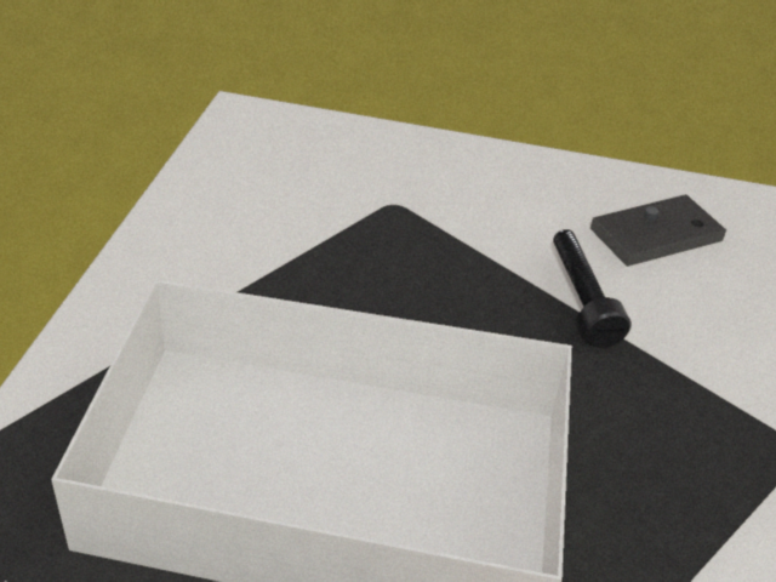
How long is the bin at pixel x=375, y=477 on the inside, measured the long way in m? 0.302 m.
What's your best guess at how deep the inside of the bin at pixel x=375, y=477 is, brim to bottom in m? 0.072 m.
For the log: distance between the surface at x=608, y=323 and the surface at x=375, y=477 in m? 0.230 m.
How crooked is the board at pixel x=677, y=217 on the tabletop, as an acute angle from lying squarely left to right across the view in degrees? 25 degrees.
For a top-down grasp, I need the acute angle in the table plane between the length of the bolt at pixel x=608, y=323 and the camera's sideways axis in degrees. 80 degrees.
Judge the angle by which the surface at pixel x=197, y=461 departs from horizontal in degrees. 0 degrees.
